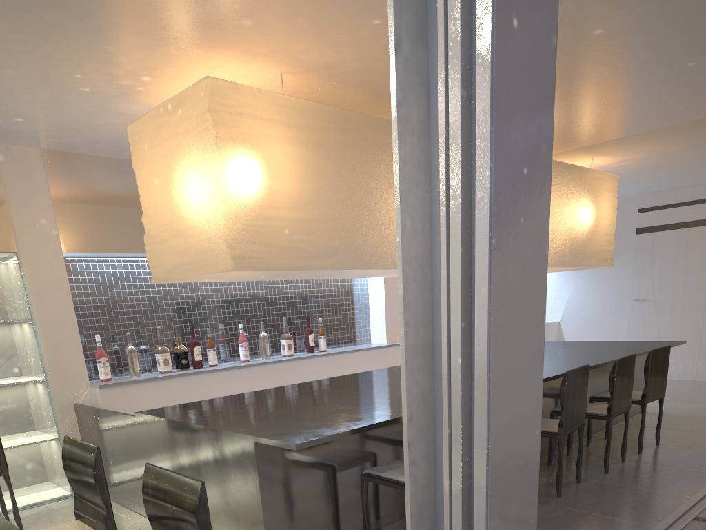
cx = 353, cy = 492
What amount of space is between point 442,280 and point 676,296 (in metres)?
3.88

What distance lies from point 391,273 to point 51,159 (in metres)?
1.32

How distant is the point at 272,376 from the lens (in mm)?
2704

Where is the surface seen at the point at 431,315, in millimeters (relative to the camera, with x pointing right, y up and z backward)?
(122, 278, -885)

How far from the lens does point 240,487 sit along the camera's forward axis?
1.44 m

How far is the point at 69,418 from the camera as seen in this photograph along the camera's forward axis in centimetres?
218

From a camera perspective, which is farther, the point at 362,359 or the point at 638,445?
the point at 362,359

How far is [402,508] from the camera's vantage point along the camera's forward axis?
1778mm

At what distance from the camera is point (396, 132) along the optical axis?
77 cm

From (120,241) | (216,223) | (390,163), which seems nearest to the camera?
(216,223)

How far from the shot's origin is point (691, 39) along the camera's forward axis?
143cm

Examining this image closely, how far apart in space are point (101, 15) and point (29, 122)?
75 centimetres

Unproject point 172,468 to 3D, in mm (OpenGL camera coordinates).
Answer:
(-544, 73, -1704)

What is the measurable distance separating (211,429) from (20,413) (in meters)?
1.03

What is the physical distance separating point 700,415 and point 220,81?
8.82 feet

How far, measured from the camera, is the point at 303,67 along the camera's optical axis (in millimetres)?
1436

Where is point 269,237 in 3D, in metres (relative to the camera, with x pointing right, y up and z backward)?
(-0.22, 0.67, -1.48)

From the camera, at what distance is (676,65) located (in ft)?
5.22

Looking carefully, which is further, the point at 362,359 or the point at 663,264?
the point at 663,264

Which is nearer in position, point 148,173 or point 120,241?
point 148,173

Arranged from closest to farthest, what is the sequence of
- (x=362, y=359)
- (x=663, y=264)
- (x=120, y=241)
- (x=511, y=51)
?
(x=511, y=51) < (x=120, y=241) < (x=362, y=359) < (x=663, y=264)

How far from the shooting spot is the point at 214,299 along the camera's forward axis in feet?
8.68

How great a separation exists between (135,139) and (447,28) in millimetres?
1219
